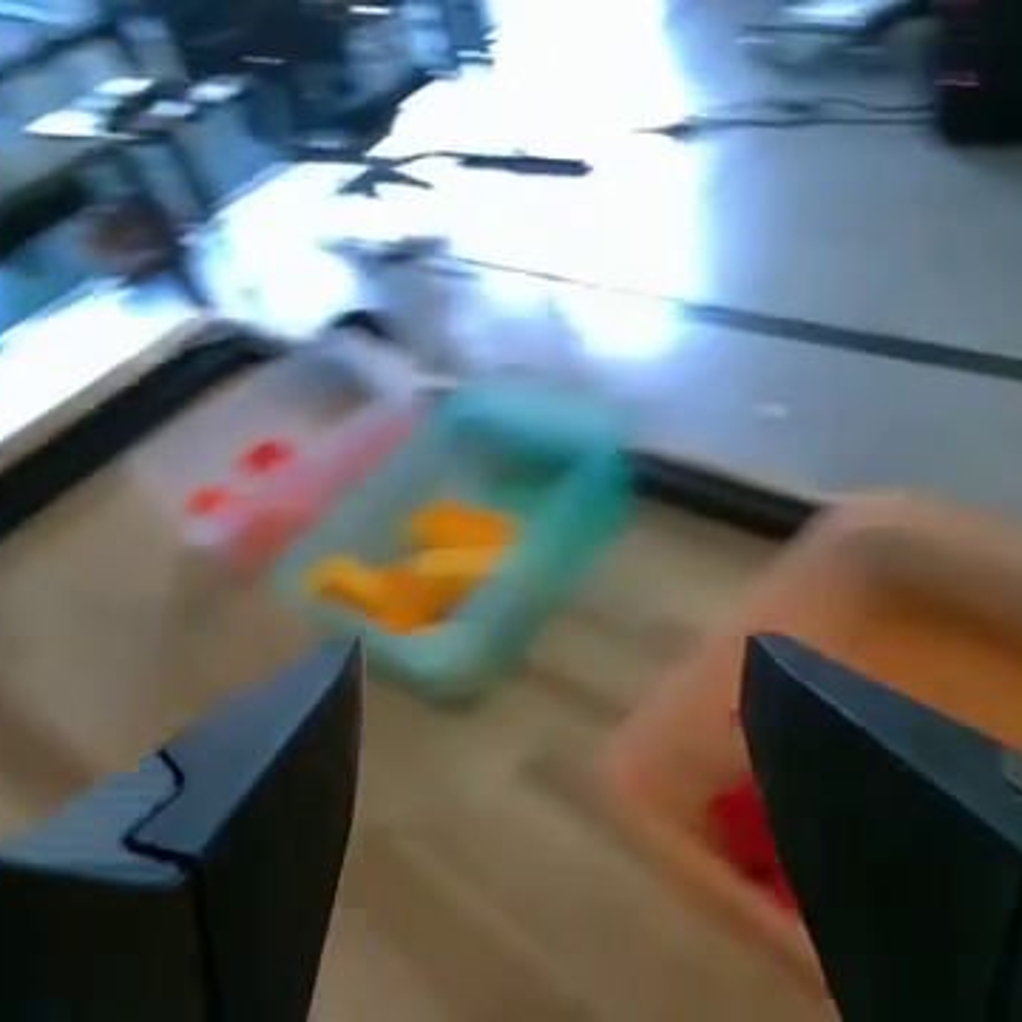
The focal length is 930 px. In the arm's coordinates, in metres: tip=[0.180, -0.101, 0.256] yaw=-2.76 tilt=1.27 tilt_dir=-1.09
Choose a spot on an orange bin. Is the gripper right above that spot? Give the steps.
Orange bin: at (1020, 634)
Going straight down, the gripper lands: below the picture
Gap right in the picture: about 0.146 m
Gap up in the picture: about 0.196 m
Picture right, in the arm's axes = (cos(yaw), sin(yaw)) = (cos(-2.76), sin(-2.76)) = (-0.928, -0.372)
Picture up, in the arm's axes = (-sin(yaw), cos(yaw)) = (0.372, -0.928)
Move = gap right * picture right + gap up * picture up = 0.146 * (-0.928, -0.372) + 0.196 * (0.372, -0.928) = (-0.063, -0.236) m
Target = tip + move = (0.180, -0.101) + (-0.063, -0.236) = (0.117, -0.337) m
Distance to move = sqrt((-0.063)^2 + (-0.236)^2) = 0.244 m
Lined up (within 0.02 m)? 0.244 >= 0.02, so no
